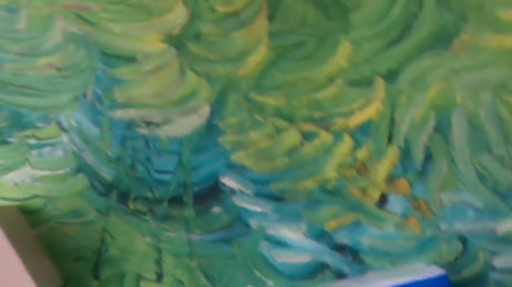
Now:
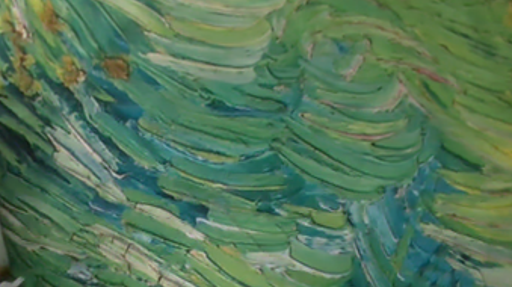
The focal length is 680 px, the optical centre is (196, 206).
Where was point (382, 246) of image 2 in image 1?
[91, 137]
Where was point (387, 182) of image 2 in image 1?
[77, 91]
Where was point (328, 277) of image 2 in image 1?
[62, 172]
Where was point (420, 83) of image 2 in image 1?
[73, 15]
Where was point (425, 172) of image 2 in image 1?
[99, 76]
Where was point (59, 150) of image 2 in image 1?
out of view
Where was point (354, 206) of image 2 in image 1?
[61, 117]
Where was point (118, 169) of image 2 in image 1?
out of view
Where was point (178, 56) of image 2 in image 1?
out of view
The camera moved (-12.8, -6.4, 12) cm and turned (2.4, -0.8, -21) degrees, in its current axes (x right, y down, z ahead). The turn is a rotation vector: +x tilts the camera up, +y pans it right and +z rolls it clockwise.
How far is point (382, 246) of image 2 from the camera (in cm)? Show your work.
Match in image 1: (91, 137)
Lens distortion: small
Without the rotation = (91, 137) rotated by (-2.4, 0.8, 21) degrees = (127, 134)
Parallax in x = 127 − 382 = -255 px
Pixels from centre = 127 − 196 = -69 px
Depth = (focal length × move right − pixels from centre × move ahead) ÷ parallax = (680 × (-12.8) − (-69) × 12) ÷ (-255) = (-8704 − (-828)) ÷ (-255) = -7876 ÷ (-255) = 30.9 cm
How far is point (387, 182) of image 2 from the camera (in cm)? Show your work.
Match in image 1: (77, 91)
Lens distortion: small
Without the rotation = (77, 91) rotated by (-2.4, 0.8, 21) degrees = (131, 87)
Parallax in x = 131 − 387 = -256 px
Pixels from centre = 131 − 196 = -65 px
Depth = (focal length × move right − pixels from centre × move ahead) ÷ parallax = (680 × (-12.8) − (-65) × 12) ÷ (-256) = (-8704 − (-780)) ÷ (-256) = -7924 ÷ (-256) = 31.0 cm
